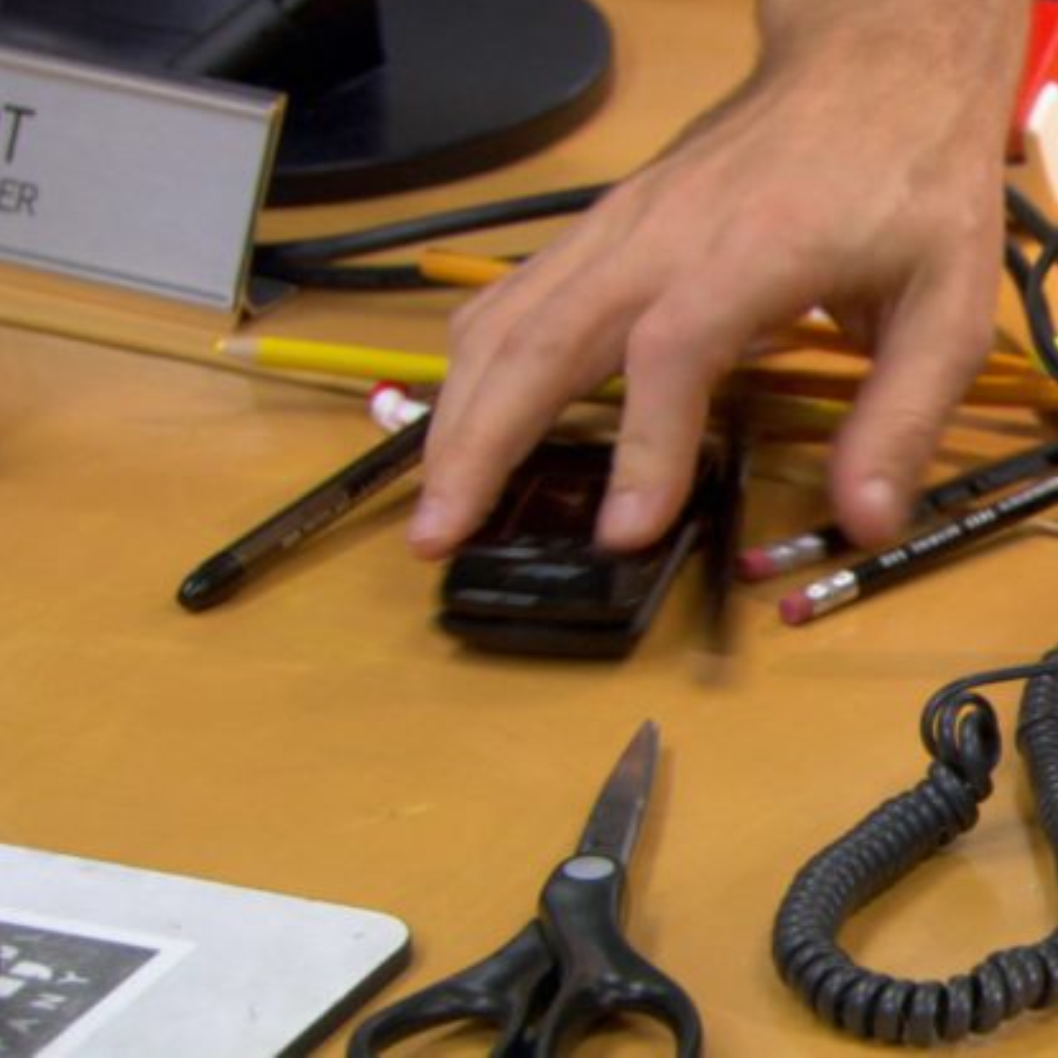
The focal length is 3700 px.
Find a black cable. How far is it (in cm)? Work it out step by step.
Pixel: (404, 235)
Edge pixels: (256, 274), (605, 189)
Apparent span = sqrt((605 - 256)**2 + (274 - 189)**2) = 359 px
Physical span ~ 8.9 cm
Depth = focal length * physical span / apparent span = 3700 * 8.9 / 359 = 91.7 cm
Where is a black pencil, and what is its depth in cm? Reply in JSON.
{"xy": [929, 506], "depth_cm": 82.0}
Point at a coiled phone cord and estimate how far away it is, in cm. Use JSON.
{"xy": [947, 822], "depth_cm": 70.7}
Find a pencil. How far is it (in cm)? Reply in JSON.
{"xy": [750, 376], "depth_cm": 85.4}
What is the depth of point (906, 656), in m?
0.770
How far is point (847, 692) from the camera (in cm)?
75.8
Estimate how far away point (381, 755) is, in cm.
73.5
